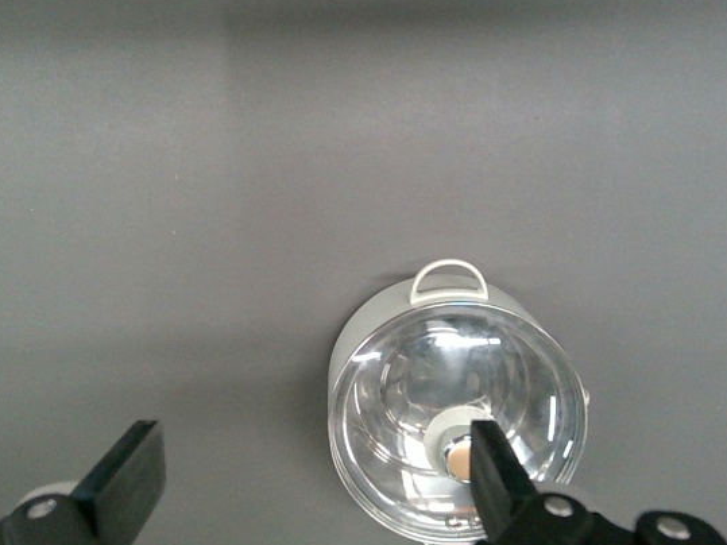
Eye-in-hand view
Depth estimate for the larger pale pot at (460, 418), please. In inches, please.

Roughly 17.8 in.

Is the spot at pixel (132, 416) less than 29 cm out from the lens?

No.

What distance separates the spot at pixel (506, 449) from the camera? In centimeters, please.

Roughly 13.2 cm.

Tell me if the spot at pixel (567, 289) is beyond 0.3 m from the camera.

Yes.

